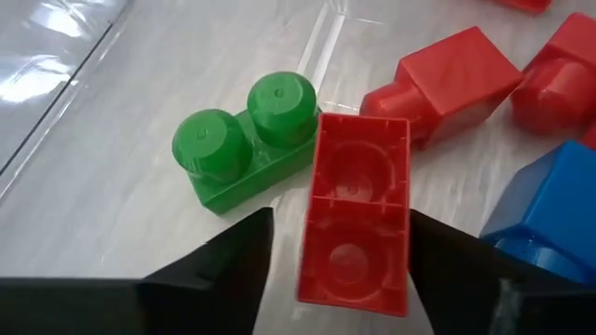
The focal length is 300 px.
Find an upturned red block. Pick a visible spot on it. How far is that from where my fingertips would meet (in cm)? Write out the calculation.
Where the fingertips would meet: at (328, 223), depth: about 11.0 cm
Upturned red block: at (356, 219), depth: about 8.6 cm
Ahead = object depth - fingertip depth = 8.6 - 11.0 = -2.4 cm
Right of the fingertips: about 0.6 cm
Down from the fingertips: about -0.5 cm
Total distance = sqrt(ahead^2 + right^2 + down^2) = sqrt((-2.4)^2 + 0.6^2 + (-0.5)^2) = 2.5 cm
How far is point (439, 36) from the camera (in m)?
0.17
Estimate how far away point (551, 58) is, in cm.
12.6
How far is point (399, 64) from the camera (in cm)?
11.9
